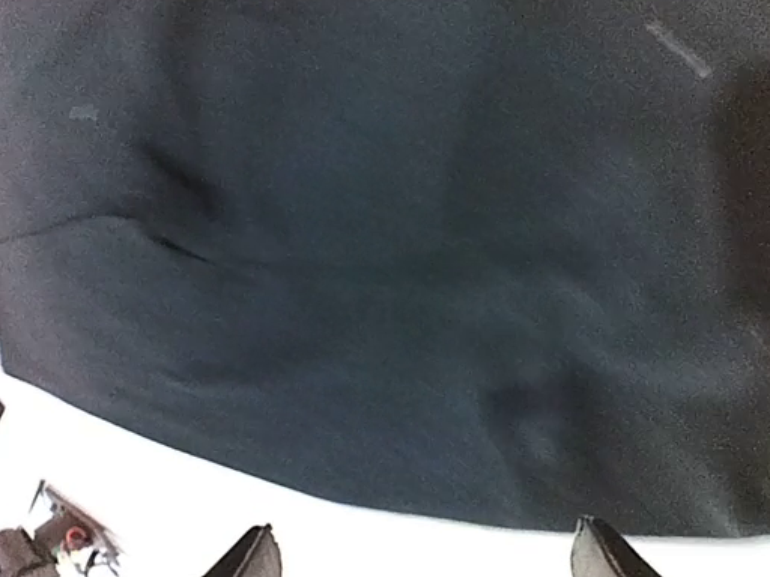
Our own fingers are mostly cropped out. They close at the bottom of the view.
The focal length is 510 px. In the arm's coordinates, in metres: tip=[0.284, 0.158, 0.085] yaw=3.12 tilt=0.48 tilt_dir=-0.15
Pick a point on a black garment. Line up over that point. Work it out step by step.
Black garment: at (480, 226)
Going straight down, the gripper lands at: (531, 382)
Error right in the image ≈ -0.018 m
Error up in the image ≈ 0.048 m
Image right, in the arm's axes = (cos(yaw), sin(yaw)) = (cos(3.12), sin(3.12)) = (-1.000, 0.022)
Image up, in the arm's axes = (-sin(yaw), cos(yaw)) = (-0.022, -1.000)
Move = error right * image right + error up * image up = -0.018 * (-1.000, 0.022) + 0.048 * (-0.022, -1.000) = (0.017, -0.048) m
Target = tip + move = (0.284, 0.158) + (0.017, -0.048) = (0.301, 0.110) m
Length of the move = sqrt(0.017^2 + (-0.048)^2) = 0.051 m
Lined up already (within 0.02 m)? 0.051 >= 0.02, so no
